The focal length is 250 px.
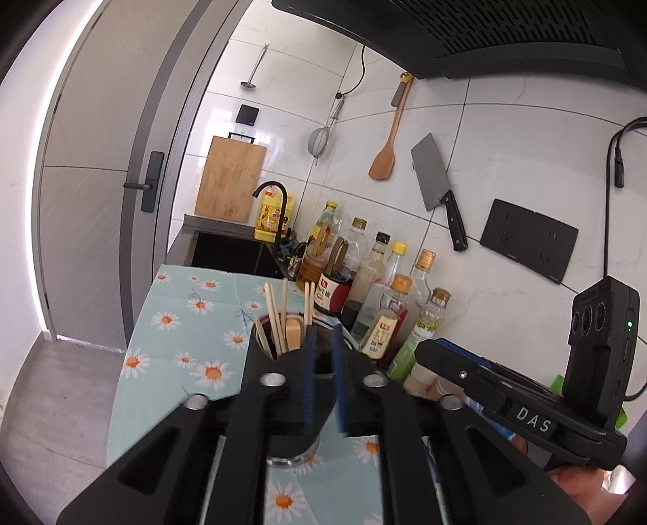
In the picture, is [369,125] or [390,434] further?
[369,125]

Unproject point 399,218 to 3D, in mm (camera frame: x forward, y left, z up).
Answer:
(579, -181, 126)

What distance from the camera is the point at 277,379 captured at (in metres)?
0.077

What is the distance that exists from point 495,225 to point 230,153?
100.8 cm

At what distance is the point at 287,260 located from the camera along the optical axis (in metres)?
0.930

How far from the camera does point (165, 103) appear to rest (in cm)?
74.0

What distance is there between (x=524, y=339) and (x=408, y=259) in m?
0.311

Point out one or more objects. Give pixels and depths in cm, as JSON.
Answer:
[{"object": "cleaver", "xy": [437, 181], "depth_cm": 46.5}, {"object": "chopsticks", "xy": [274, 315], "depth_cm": 24.7}]

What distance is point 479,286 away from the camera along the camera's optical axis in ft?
1.235

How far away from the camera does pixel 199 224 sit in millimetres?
1001

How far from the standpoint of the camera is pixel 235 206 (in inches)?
41.16

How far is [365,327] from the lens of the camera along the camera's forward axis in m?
0.540

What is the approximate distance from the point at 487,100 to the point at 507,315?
0.435m

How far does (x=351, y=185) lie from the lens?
0.795 m

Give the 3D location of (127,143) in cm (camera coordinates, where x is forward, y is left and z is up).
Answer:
(73.9, 87.9, 56.1)

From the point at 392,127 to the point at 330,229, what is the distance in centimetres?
35.3

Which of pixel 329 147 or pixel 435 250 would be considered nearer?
pixel 435 250
